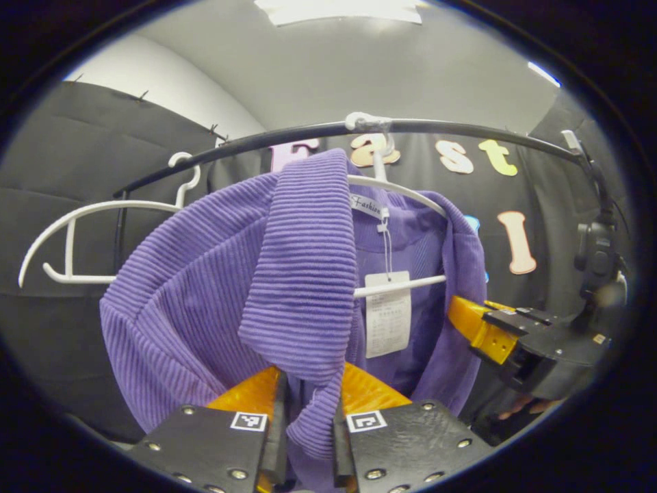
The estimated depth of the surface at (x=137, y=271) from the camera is 81 mm.
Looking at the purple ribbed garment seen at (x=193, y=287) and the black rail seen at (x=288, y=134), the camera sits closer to the purple ribbed garment.
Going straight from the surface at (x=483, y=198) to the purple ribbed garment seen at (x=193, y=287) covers 1076 mm.
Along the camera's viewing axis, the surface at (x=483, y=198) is 788 mm out.
